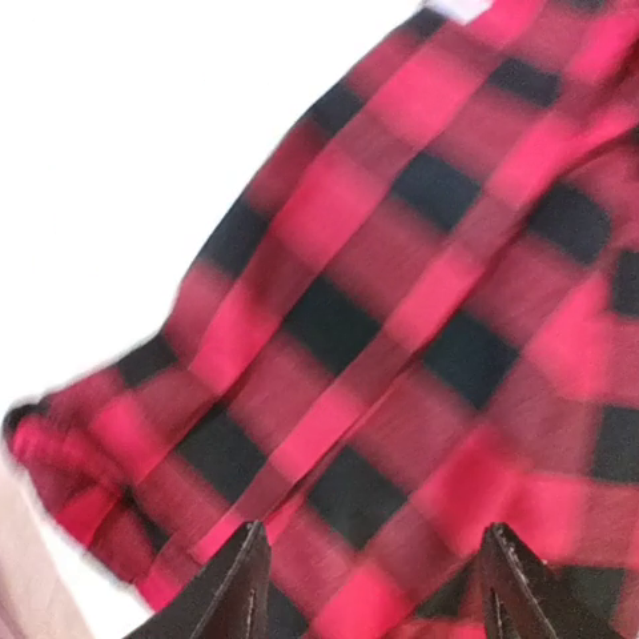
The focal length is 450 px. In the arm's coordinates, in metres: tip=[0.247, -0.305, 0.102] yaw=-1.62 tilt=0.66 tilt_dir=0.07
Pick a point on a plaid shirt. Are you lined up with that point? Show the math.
Plaid shirt: at (438, 326)
Spot straight below the gripper: (395, 480)
Gap right in the picture ≈ 0.020 m
Gap up in the picture ≈ 0.069 m
Picture right, in the arm's axes = (cos(yaw), sin(yaw)) = (cos(-1.62), sin(-1.62)) = (-0.049, -0.999)
Picture up, in the arm's axes = (-sin(yaw), cos(yaw)) = (0.999, -0.049)
Move = gap right × picture right + gap up × picture up = 0.020 × (-0.049, -0.999) + 0.069 × (0.999, -0.049) = (0.068, -0.023) m
Goal = tip + move = (0.247, -0.305) + (0.068, -0.023) = (0.315, -0.328) m
Distance to move = √(0.068² + (-0.023)²) = 0.072 m
Lined up (within 0.02 m)? 0.072 ≥ 0.02, so no
